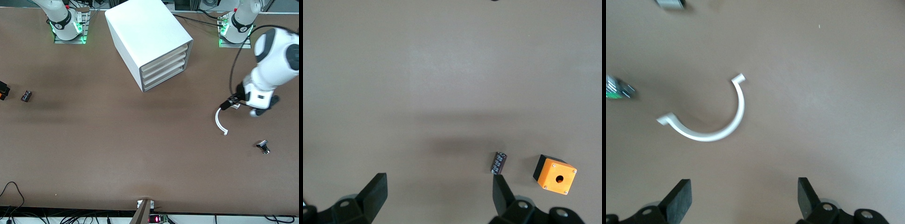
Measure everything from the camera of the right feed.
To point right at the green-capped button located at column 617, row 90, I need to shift 25.6 cm to the left and 9.2 cm up.
